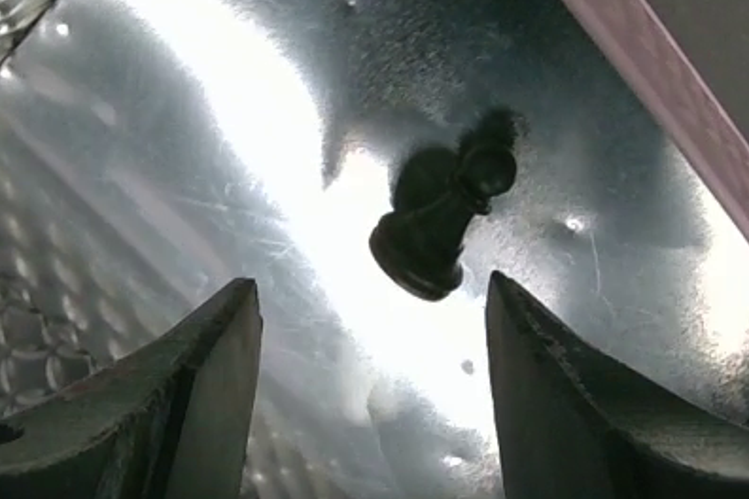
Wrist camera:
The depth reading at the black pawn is fifteen centimetres.
